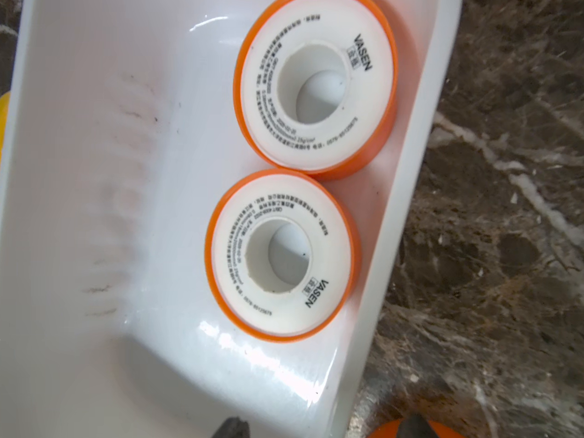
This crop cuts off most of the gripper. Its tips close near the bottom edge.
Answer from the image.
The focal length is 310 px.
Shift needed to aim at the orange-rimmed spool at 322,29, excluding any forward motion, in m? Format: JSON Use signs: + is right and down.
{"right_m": 0.00, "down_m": -0.11}
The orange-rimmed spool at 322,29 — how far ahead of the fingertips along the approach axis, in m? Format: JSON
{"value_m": 0.09}
